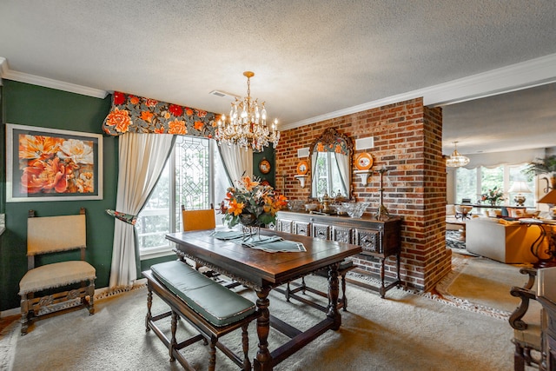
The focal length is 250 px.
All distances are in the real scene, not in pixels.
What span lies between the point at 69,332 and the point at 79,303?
23.6 inches

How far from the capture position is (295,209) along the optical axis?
14.3 feet

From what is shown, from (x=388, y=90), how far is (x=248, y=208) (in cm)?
229

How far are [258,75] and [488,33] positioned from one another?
1.99m

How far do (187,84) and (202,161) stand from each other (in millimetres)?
1418

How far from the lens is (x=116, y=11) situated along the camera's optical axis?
1.70 meters

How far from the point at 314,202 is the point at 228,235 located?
7.05 ft

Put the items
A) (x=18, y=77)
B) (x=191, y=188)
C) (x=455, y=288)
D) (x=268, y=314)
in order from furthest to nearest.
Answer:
(x=191, y=188), (x=455, y=288), (x=18, y=77), (x=268, y=314)

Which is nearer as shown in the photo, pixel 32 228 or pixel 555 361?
pixel 555 361

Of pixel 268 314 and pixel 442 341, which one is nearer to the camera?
pixel 268 314

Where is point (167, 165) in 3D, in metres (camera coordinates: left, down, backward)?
(1.65, -0.30, -3.73)

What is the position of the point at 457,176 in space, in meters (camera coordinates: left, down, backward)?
(-6.70, -0.32, -9.37)

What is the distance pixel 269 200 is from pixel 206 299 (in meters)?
0.94

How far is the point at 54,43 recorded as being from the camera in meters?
2.08

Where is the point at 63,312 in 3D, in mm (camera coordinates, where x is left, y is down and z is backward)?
(2218, 1314, -2598)

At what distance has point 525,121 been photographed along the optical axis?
4484 millimetres

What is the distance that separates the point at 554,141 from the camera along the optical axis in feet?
20.9

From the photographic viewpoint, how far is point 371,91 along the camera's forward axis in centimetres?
314

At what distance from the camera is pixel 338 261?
204cm

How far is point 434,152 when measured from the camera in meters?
3.33

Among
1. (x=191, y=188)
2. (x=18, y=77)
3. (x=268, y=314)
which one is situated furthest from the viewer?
(x=191, y=188)

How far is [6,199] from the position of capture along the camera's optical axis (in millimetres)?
2598
